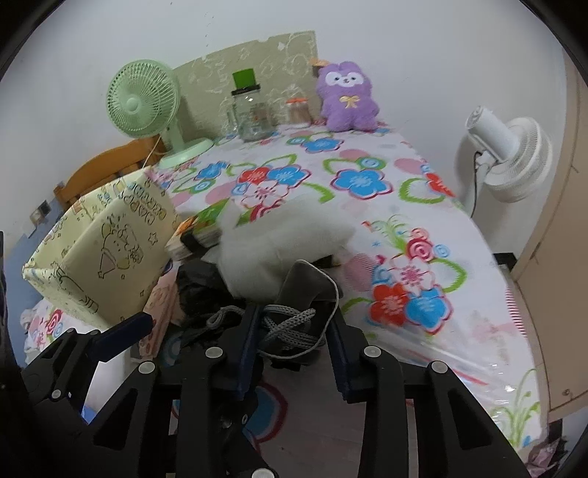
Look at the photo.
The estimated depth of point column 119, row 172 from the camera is 28 in.
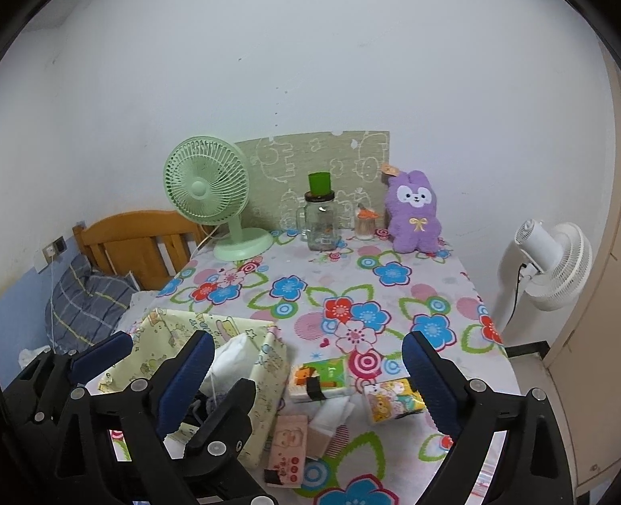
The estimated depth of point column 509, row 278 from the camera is 28 in.
